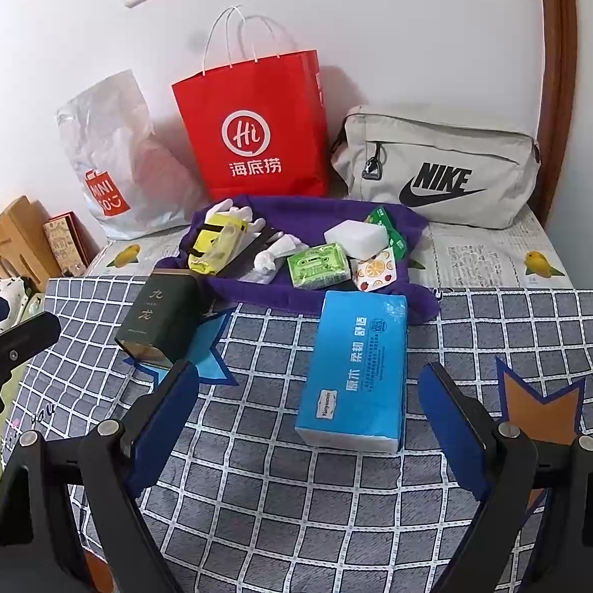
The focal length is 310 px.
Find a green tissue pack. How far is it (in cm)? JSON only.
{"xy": [317, 265], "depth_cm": 39.8}
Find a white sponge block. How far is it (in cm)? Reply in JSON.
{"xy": [358, 238], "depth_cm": 40.8}
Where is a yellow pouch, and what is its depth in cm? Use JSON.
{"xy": [217, 245], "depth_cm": 43.2}
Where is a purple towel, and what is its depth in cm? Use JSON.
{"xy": [312, 213], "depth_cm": 51.8}
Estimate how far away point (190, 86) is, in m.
0.41
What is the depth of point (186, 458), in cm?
27.0
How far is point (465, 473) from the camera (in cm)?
6.6
